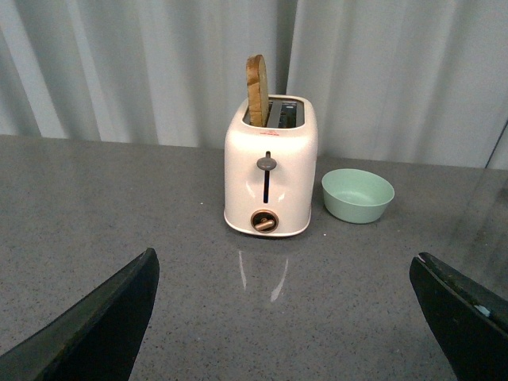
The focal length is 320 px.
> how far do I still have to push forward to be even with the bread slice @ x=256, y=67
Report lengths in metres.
Estimated 0.391 m.
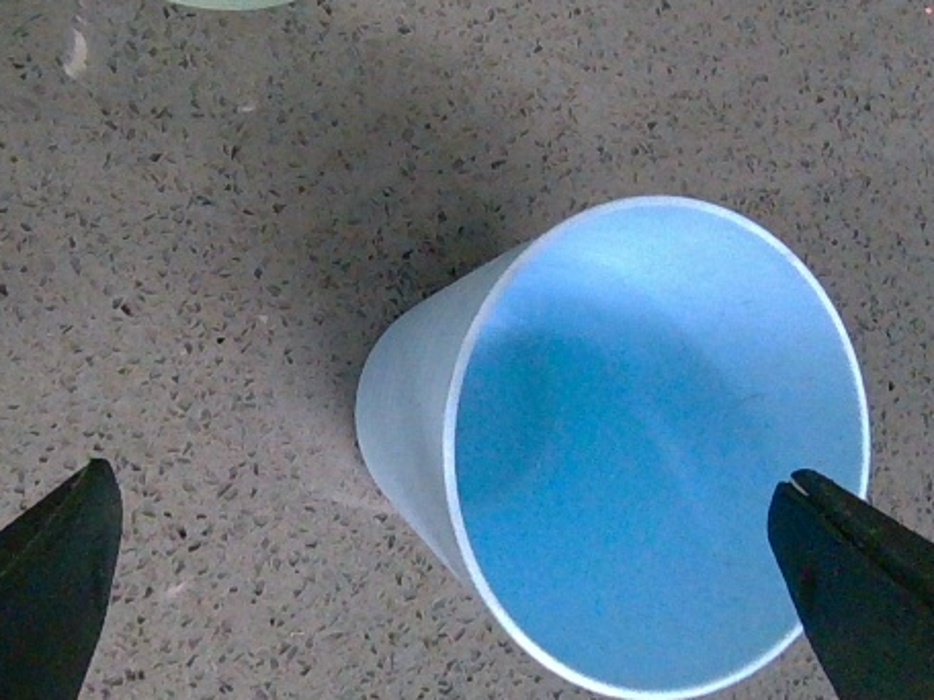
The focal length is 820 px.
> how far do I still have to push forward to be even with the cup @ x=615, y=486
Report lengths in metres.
Estimated 0.057 m.
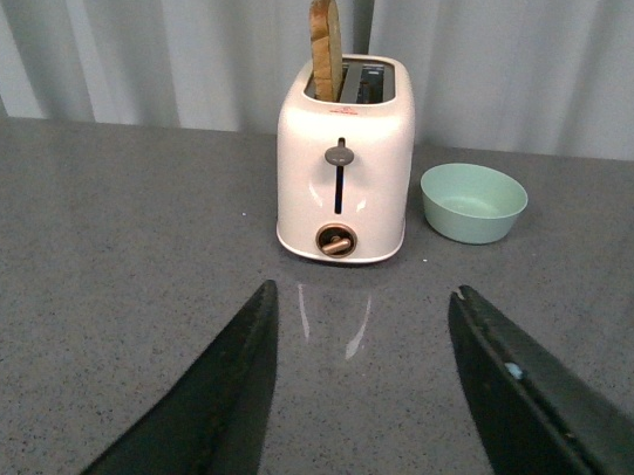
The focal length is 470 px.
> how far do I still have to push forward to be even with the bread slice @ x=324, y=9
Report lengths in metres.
Estimated 0.396 m.
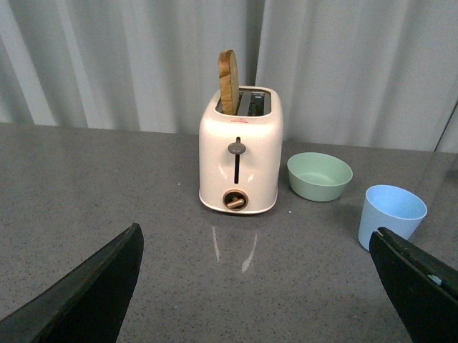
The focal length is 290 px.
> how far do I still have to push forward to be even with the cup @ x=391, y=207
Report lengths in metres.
Estimated 0.274 m.
